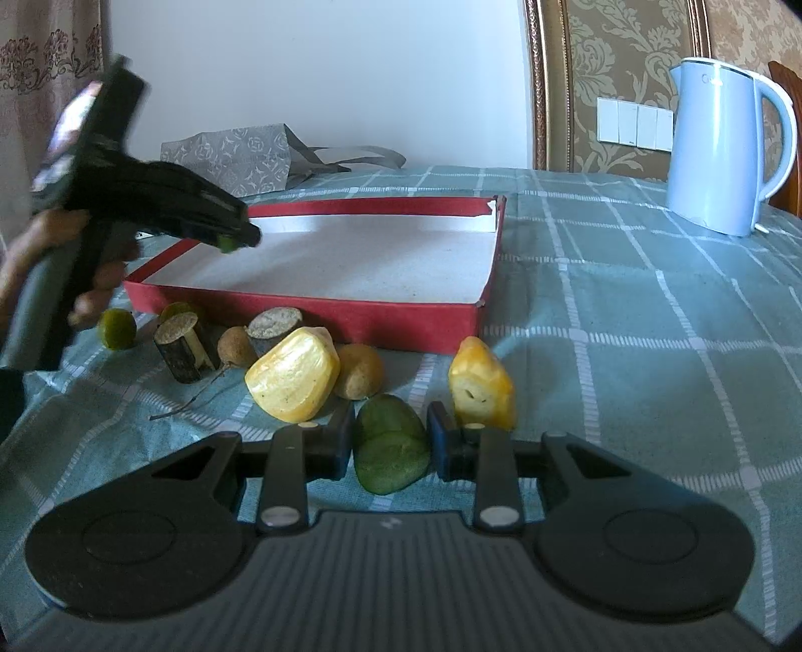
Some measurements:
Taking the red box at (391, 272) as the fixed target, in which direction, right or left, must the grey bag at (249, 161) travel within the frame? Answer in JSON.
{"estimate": "right"}
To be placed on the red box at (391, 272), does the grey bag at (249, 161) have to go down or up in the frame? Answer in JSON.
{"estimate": "down"}
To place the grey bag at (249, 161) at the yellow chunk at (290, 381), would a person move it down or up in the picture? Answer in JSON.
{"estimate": "down"}
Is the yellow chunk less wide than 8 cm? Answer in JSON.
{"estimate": true}
